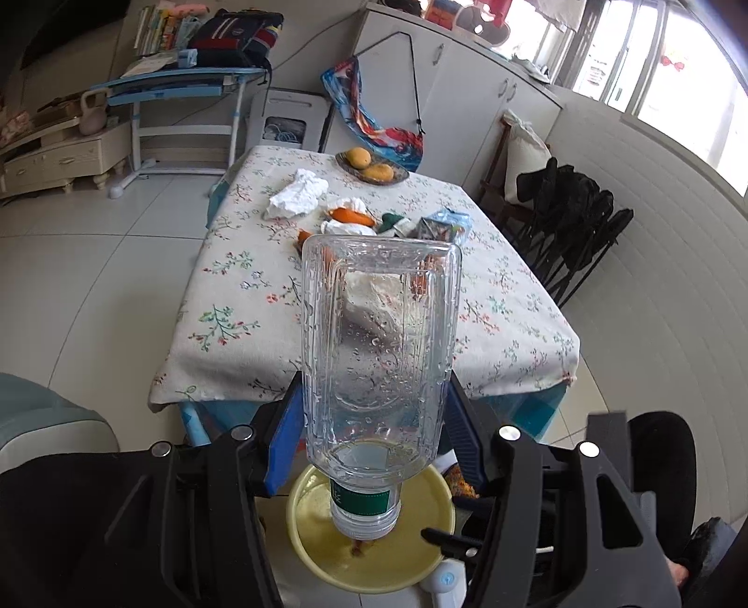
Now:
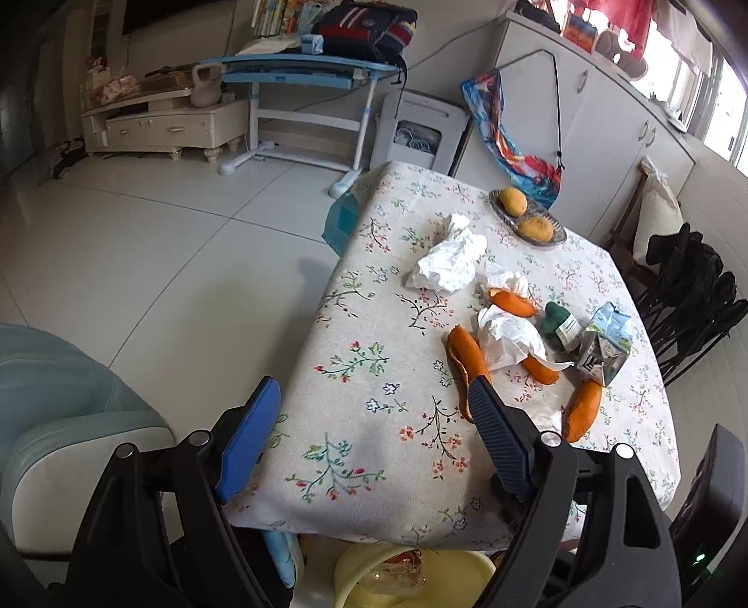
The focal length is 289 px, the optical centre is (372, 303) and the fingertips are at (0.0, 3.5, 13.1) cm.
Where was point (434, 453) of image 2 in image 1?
[295, 308]
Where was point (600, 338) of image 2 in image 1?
[426, 222]
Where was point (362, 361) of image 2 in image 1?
[235, 262]
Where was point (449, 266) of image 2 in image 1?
[295, 200]
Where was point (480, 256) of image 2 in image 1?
[323, 194]
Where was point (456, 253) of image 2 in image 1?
[299, 191]
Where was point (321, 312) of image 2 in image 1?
[205, 242]
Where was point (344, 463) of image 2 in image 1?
[228, 320]
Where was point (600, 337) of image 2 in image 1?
[427, 221]
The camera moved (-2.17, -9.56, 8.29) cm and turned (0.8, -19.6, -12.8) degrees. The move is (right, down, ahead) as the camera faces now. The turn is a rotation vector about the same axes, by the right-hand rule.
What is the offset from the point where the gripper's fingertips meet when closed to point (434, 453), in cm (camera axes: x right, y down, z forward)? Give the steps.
Same point in image 1: (295, 308)
Lens distortion: too large to triangulate
Depth: about 16.7 cm
Right of the camera: about 4.1 cm
Down from the camera: about 9.8 cm
Offset = (right, down, depth) - fingertips = (4.1, 9.8, 16.7) - (0.0, 3.5, 13.1) = (4.1, 6.3, 3.6) cm
Would closing now pinch that exact spot? no
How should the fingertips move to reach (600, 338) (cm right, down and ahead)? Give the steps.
Same point in image 1: (426, 222)
Lens distortion: too large to triangulate
Depth: about 20.1 cm
Right of the camera: about 20.9 cm
Down from the camera: about 3.2 cm
Offset = (right, down, depth) - fingertips = (20.9, 3.2, 20.1) - (0.0, 3.5, 13.1) = (20.9, -0.3, 7.0) cm
Would closing now pinch that exact spot? no
